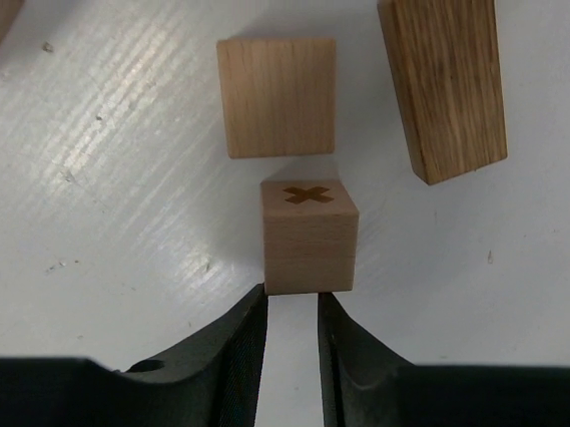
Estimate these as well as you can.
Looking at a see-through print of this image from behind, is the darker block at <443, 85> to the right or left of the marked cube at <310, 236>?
left
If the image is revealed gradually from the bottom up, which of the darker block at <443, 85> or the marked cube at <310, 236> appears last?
the darker block
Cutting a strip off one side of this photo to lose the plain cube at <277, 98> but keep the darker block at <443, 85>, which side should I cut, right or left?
left
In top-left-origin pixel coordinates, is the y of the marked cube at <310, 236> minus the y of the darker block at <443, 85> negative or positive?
positive
